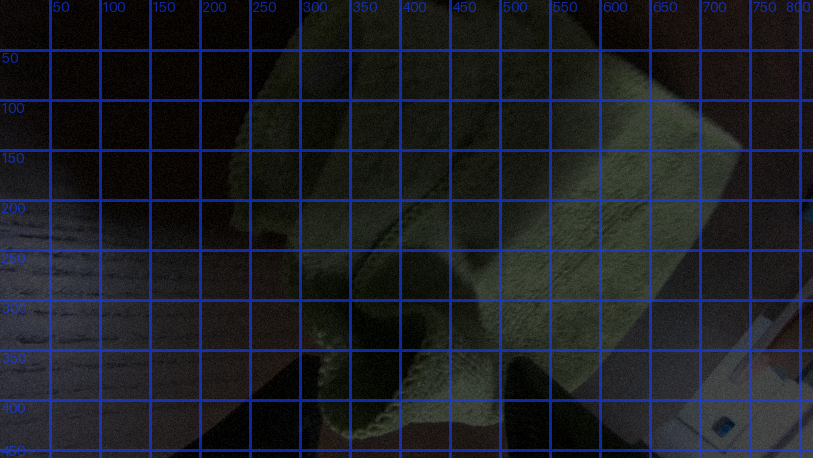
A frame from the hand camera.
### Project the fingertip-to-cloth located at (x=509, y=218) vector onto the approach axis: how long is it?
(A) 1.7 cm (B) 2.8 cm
(B)

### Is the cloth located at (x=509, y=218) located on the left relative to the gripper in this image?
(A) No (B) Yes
(A)

